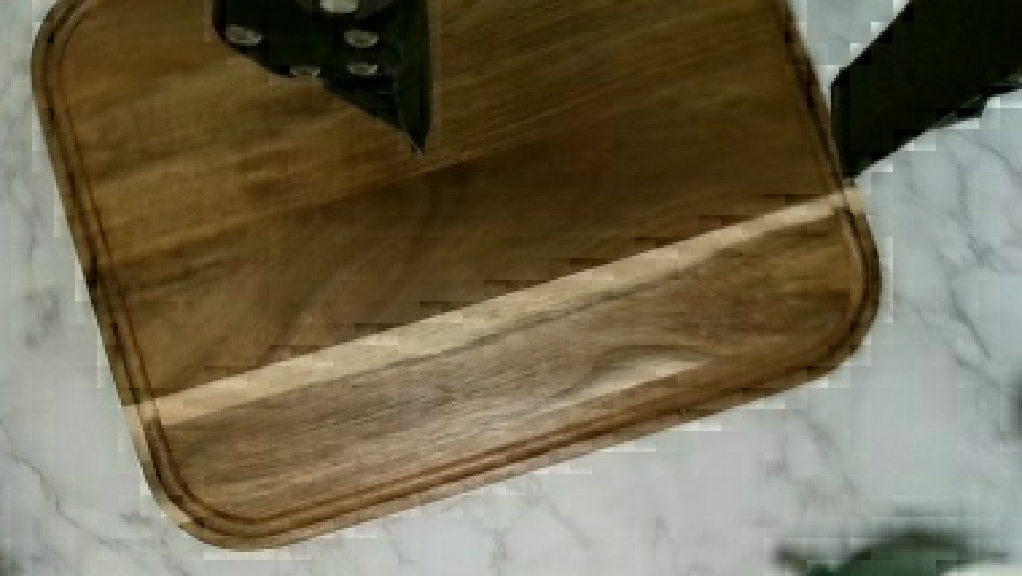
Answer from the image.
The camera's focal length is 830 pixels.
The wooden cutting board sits 43.1 centimeters from the camera.
